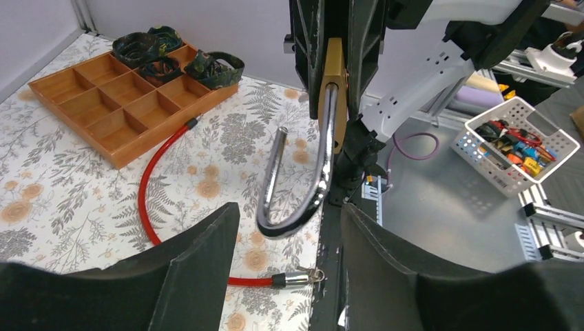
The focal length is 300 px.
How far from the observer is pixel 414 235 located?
62.1 centimetres

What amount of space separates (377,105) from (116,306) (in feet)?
1.803

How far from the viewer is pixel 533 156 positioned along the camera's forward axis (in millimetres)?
814

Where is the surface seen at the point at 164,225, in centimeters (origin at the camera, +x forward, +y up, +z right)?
(52.9, -10.3, -23.1)

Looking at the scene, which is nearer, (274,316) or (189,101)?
(274,316)

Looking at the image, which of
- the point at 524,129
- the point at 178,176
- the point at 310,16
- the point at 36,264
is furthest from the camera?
the point at 524,129

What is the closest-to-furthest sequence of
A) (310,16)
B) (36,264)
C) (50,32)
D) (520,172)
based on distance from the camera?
(310,16), (36,264), (520,172), (50,32)

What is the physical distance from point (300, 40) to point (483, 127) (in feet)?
2.686

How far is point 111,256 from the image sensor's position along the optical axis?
481 mm

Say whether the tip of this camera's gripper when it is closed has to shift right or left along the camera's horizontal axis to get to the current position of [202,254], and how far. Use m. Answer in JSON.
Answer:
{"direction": "left", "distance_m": 0.025}

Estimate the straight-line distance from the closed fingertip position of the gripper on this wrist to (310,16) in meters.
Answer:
0.117

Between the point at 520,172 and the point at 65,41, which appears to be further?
the point at 65,41

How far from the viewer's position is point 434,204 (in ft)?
2.237

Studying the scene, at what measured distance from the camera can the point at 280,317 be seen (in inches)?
18.89

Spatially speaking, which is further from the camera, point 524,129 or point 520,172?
point 524,129

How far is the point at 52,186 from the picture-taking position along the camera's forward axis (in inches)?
20.84

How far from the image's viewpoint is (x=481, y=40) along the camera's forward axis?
0.448 meters

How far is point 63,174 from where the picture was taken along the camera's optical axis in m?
0.547

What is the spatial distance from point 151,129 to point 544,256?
34.94 inches

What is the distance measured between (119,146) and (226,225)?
0.587 meters

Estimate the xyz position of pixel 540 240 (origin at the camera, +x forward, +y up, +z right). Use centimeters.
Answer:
(68.2, -16.7, 57.6)

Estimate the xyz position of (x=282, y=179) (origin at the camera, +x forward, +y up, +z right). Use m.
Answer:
(0.639, -0.024, -0.023)

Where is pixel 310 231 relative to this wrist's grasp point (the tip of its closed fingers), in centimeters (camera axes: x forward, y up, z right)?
(43.1, -10.4, 3.5)

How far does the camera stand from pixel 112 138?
1.997ft

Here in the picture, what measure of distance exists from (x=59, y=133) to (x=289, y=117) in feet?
1.631

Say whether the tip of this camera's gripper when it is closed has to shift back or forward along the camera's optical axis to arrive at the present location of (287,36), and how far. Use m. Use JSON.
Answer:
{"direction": "forward", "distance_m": 0.094}

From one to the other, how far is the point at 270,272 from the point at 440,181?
481mm
